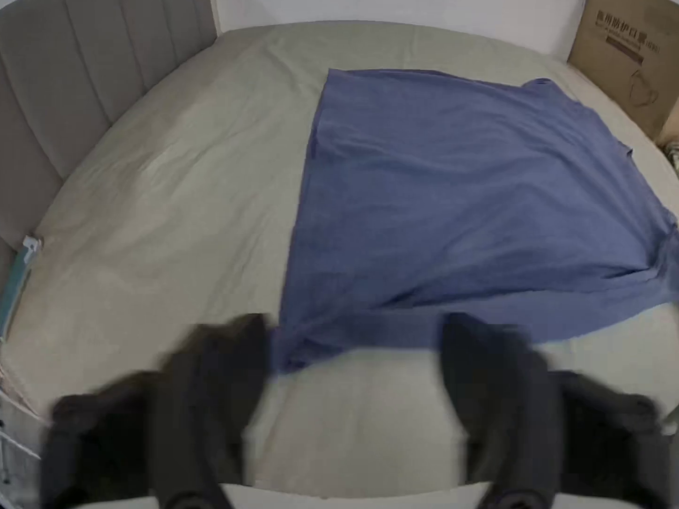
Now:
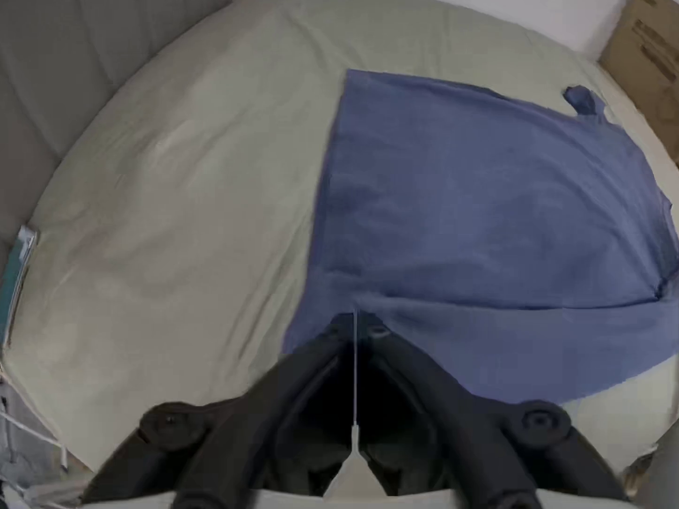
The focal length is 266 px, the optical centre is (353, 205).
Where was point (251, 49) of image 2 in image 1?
[232, 80]
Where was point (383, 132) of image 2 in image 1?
[348, 135]
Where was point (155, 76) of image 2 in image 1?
[148, 109]
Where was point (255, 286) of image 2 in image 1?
[231, 266]
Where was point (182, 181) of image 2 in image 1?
[172, 189]
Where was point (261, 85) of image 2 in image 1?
[241, 109]
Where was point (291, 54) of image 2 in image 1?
[268, 82]
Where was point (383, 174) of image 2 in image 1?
[347, 168]
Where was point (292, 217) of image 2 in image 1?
[266, 208]
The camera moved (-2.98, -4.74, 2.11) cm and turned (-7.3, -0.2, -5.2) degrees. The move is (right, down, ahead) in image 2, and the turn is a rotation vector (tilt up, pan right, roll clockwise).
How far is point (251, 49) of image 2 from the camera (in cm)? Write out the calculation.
In image 1: (232, 80)
Lens distortion: too large to triangulate
Depth ~ 41.5 cm
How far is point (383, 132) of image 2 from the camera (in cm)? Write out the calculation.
In image 1: (348, 135)
Lens distortion: small
Without the rotation = (348, 135) rotated by (7.3, 0.2, 5.2) degrees = (357, 97)
Disparity in y = 97 - 132 = -35 px
Pixels from centre = 97 - 205 = -108 px
Depth = (focal length * move down - pixels from centre * move ahead) / disparity = (266 * (-4.74) - (-108) * 2.11) / (-35) = (-1260.84 - (-227.88)) / (-35) = -1032.96 / (-35) = 29.5 cm
